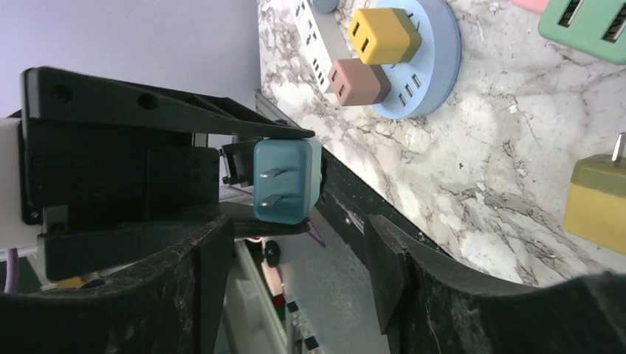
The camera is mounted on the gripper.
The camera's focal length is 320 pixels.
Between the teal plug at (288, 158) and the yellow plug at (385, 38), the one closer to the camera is the teal plug.
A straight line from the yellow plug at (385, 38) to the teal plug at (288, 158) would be 14.7 cm long.
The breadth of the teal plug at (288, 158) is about 3.3 cm.
